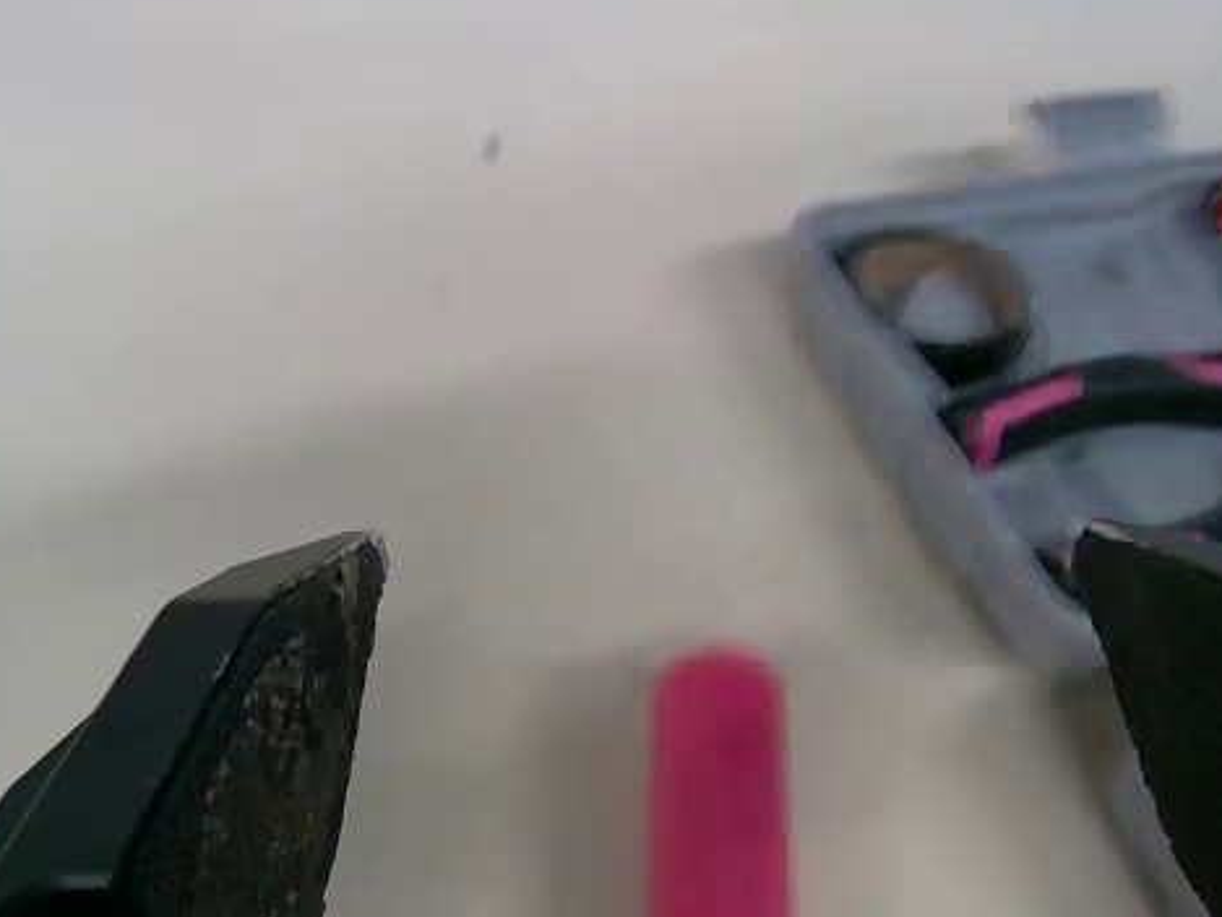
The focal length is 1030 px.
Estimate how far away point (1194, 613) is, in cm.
8.1
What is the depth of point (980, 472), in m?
0.19
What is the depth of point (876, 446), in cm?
20.9
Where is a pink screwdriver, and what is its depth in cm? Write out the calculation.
Pixel: (717, 863)
Endpoints: (647, 864), (790, 864)
Size in pixels = 790 - 647 = 143 px
Physical size ≈ 2.0 cm
Depth = focal length × physical size / size in pixels = 1030 × 2.0 / 143 = 14.4 cm
